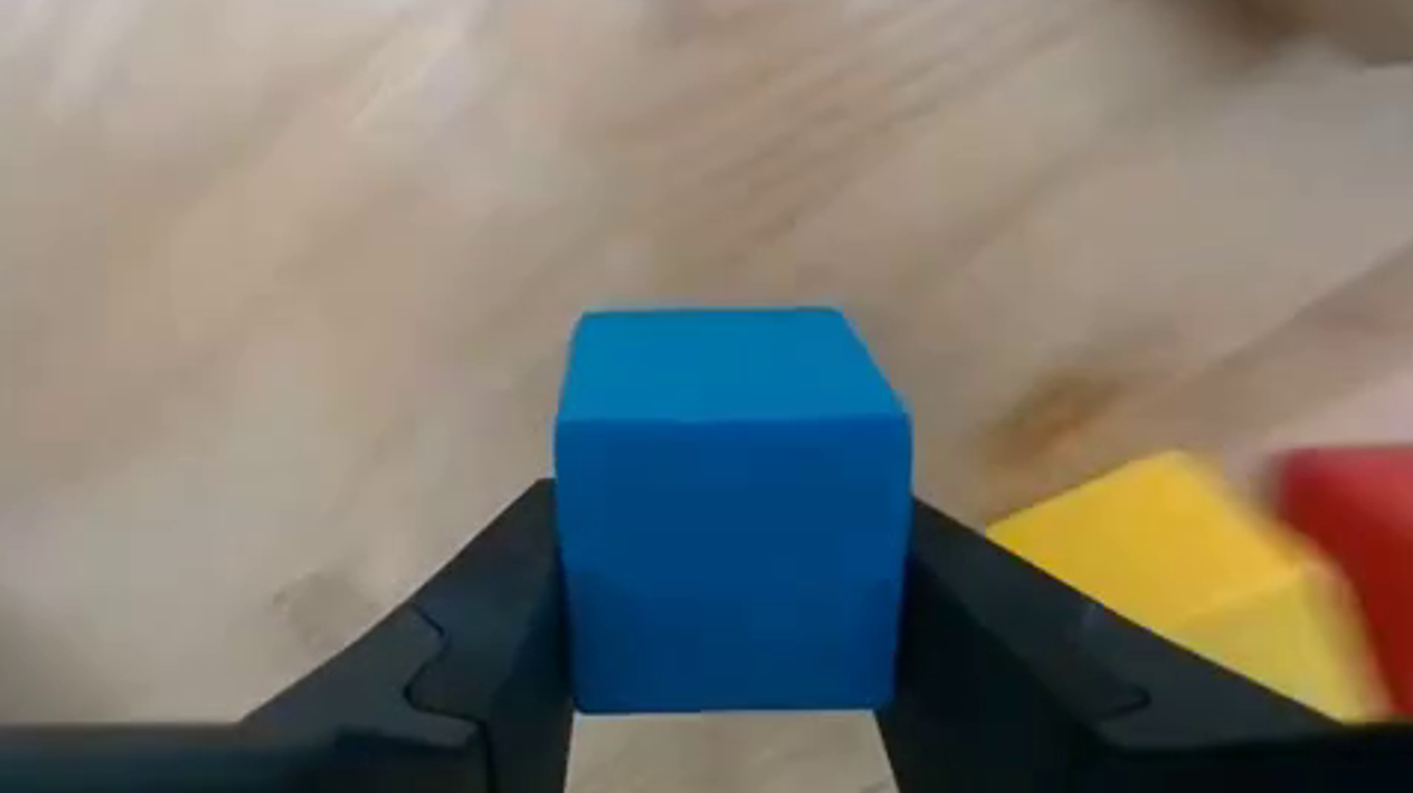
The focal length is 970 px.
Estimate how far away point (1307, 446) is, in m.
0.12
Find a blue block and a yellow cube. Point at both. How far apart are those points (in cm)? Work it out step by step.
Blue block: pixel (734, 417), depth ~ 8.0 cm
Yellow cube: pixel (1150, 542), depth ~ 11.0 cm
Offset in the image plane ~ 5.5 cm
Depth offset = 11.0 - 8.0 = 3.0 cm
Distance = sqrt(offset in the image plane**2 + depth offset**2) = sqrt(5.5**2 + 3.0**2) = 6.3 cm
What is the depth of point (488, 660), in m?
0.07
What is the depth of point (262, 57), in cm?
11.5
